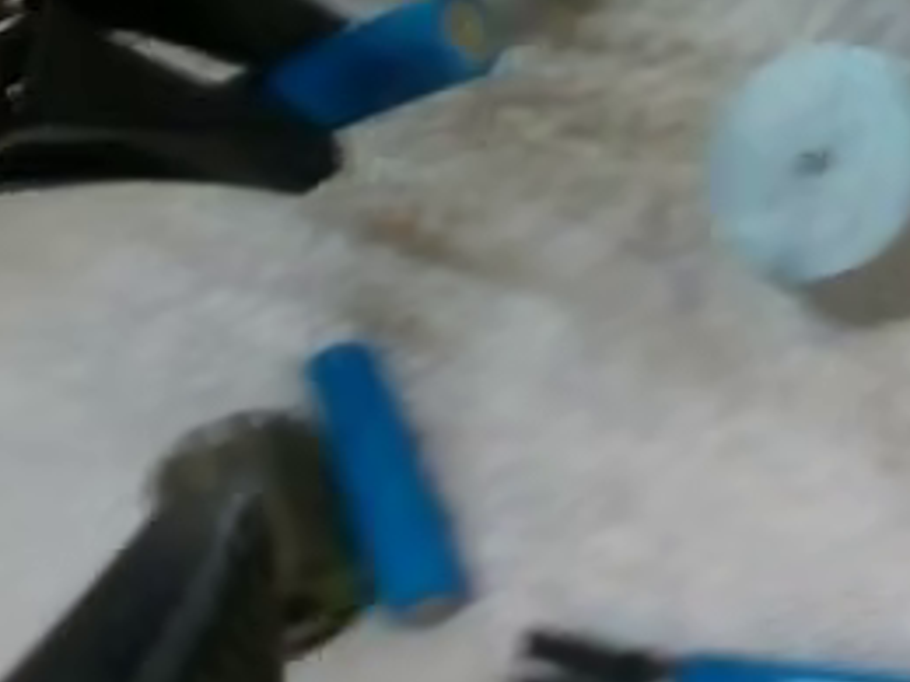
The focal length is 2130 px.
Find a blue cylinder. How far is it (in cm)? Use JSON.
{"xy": [397, 515], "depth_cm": 45.2}
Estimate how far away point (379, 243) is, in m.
0.51
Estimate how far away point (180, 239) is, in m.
0.55
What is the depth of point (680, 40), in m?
0.48
